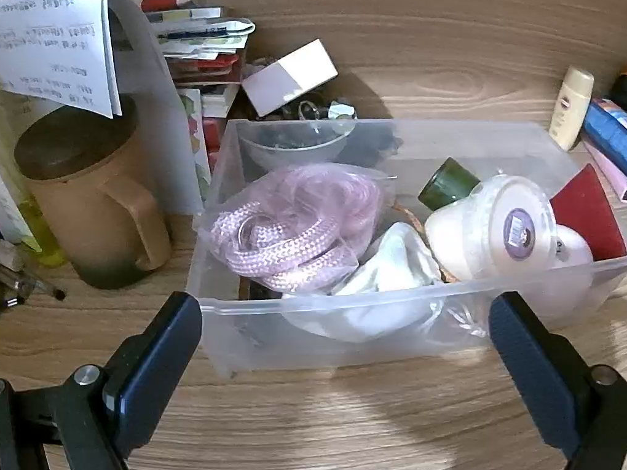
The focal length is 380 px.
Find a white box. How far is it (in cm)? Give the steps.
Pixel: (290, 78)
Opposite edges: (249, 99), (329, 55)
Apparent span = sqrt((329 - 249)**2 + (99 - 55)**2) = 91 px
Physical span ~ 7.6 cm
Distance from the camera = focal length * physical span / apparent span = 380 * 7.6 / 91 = 31.7 cm
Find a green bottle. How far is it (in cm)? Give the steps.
Pixel: (446, 182)
Opposite edges: (430, 210), (465, 168)
Apparent span = sqrt((465 - 430)**2 + (210 - 168)**2) = 55 px
Physical span ~ 4.3 cm
Distance from the camera = focal length * physical span / apparent span = 380 * 4.3 / 55 = 29.7 cm
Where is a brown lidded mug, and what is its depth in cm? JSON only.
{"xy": [93, 201], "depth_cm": 19.6}
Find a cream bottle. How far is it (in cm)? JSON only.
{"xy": [569, 109], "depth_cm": 38.4}
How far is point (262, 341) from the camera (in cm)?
18.4
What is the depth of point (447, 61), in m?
0.398
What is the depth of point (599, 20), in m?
0.380
